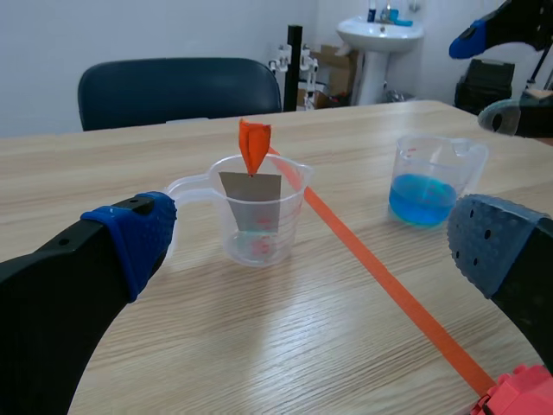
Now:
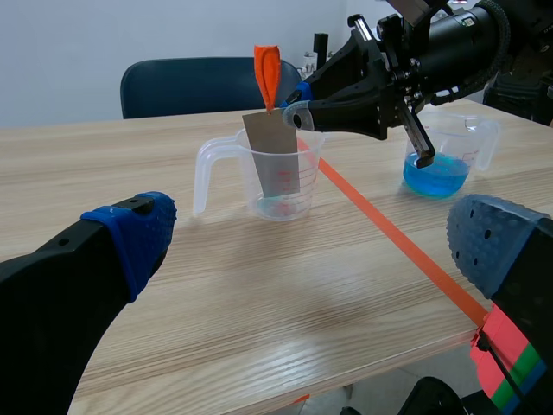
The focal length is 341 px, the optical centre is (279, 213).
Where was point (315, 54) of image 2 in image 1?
[289, 47]
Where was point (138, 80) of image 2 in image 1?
[97, 87]
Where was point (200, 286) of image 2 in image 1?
[170, 360]
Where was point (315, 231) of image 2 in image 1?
[299, 276]
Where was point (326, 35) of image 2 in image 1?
[300, 28]
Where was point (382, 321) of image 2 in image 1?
[377, 396]
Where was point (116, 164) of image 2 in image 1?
[71, 193]
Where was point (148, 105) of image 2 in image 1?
[110, 112]
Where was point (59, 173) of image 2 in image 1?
[2, 206]
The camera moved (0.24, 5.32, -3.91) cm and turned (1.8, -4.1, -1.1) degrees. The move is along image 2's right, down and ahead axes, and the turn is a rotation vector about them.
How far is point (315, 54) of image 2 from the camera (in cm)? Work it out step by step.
Same point in image 1: (289, 47)
Lens distortion: small
Corrected for the turn = (289, 47) rotated by (-1.8, 4.1, 1.1) degrees = (316, 60)
Parallax in y = 60 − 54 = 6 px, too small to triangulate
Depth by eye ≈ 196.8 cm
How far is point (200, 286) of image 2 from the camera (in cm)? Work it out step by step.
Same point in image 1: (170, 360)
Lens distortion: small
Corrected for the turn = (170, 360) rotated by (-1.8, 4.1, 1.1) degrees = (192, 368)
Parallax in y = 368 − 286 = 82 px
Pixels from centre = 368 − 213 = 155 px
Depth = (focal length × move down − pixels from centre × move ahead) ÷ parallax = (341 × 5.32 − 155 × (-3.91)) ÷ 82 = (1814.12 − (-606.05)) ÷ 82 = 2420.17 ÷ 82 = 29.5 cm
